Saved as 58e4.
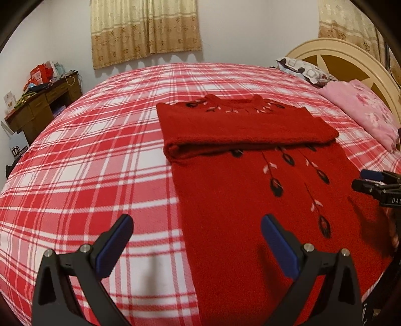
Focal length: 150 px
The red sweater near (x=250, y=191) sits 0.169 metres from the camera.
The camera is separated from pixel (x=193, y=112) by 0.293 metres.
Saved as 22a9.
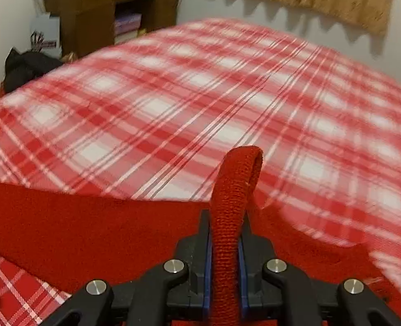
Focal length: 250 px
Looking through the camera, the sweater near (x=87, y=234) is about 0.286 metres away.
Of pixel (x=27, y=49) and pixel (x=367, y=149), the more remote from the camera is pixel (x=27, y=49).
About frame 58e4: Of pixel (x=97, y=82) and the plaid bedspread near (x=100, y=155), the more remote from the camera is pixel (x=97, y=82).
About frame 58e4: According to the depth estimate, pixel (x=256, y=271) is 0.110 metres from the camera.
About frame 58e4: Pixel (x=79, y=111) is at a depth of 0.401 metres.
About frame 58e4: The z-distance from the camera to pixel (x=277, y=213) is 0.147 metres.
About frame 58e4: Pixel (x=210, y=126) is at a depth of 0.238 metres.
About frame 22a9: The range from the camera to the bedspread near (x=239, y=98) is 0.545 metres.
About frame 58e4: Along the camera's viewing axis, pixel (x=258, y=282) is 0.103 metres out.
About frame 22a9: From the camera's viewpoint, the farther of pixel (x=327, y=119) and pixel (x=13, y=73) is pixel (x=13, y=73).
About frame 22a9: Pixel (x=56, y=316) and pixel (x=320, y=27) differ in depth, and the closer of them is pixel (x=56, y=316).
